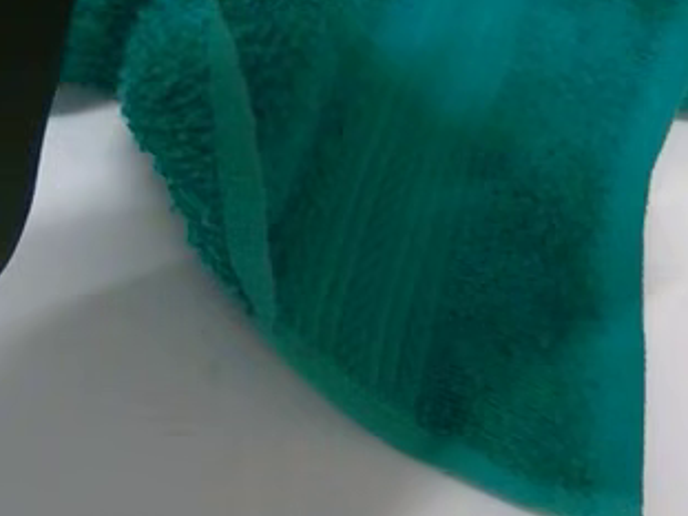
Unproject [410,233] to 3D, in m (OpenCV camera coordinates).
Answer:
(0.017, -0.006, 0.217)

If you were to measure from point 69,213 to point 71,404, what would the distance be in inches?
1.53

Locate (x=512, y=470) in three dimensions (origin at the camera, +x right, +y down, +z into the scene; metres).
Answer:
(0.038, 0.048, 0.194)

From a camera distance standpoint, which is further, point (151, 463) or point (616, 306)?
point (616, 306)

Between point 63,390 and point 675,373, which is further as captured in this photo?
point 675,373

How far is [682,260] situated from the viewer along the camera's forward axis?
26.6cm

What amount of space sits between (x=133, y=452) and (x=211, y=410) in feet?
0.054

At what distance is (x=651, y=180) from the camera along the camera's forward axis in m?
0.281

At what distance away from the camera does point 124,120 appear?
0.195 m

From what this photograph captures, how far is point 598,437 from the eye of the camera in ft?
0.685

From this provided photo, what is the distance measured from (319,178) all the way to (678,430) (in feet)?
0.383

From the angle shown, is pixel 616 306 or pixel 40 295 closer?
pixel 40 295

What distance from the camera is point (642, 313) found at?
9.60 inches

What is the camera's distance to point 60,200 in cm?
18.0

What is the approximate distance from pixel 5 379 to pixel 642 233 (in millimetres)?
178

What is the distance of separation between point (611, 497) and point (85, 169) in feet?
0.455

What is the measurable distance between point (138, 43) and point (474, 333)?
101mm

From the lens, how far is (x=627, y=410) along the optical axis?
21.6 cm

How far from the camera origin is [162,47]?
0.196 metres

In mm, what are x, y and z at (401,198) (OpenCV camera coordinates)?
(15, -15, 221)

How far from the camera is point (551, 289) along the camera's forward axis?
0.225 meters
